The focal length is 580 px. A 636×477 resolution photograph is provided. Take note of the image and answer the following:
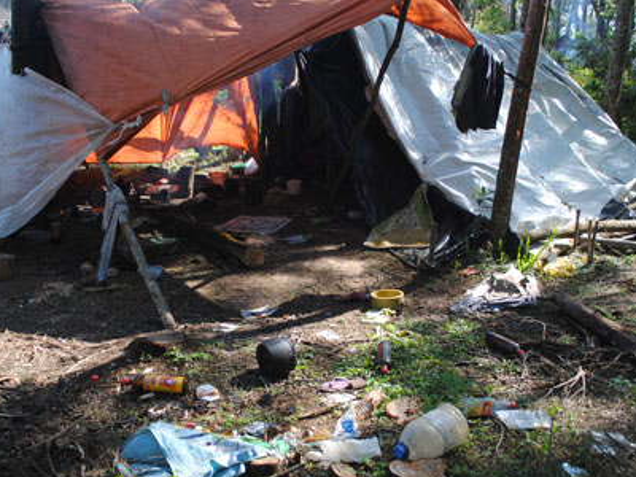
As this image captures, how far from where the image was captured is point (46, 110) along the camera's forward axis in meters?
4.59

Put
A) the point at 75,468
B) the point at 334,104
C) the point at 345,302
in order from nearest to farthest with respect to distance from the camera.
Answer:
the point at 75,468 → the point at 345,302 → the point at 334,104

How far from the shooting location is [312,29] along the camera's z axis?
15.6ft

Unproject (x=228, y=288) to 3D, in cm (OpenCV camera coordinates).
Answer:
(-73, 41, 468)

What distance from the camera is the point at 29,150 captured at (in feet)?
15.4

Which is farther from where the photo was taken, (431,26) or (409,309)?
(431,26)

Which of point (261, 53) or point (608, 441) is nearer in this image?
point (608, 441)

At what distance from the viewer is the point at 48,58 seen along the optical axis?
4.83 meters

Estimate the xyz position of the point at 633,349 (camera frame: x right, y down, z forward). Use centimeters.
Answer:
(171, 60, 317)

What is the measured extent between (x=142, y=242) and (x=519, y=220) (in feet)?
11.4

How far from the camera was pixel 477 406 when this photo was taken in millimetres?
2782

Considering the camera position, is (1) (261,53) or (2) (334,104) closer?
(1) (261,53)

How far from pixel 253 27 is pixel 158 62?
0.84 metres

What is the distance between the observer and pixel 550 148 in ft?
21.3

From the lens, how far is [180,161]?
10.5 metres

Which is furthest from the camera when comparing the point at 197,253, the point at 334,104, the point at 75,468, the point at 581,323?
the point at 334,104

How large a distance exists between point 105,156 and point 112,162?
10.0 feet

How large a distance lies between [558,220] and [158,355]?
3.72 metres

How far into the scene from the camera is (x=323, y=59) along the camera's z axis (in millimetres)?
6863

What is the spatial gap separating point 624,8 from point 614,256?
160 inches

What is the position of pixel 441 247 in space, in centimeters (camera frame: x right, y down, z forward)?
(107, 8, 505)

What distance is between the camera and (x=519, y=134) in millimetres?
4695

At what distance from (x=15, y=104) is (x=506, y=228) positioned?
14.0 feet
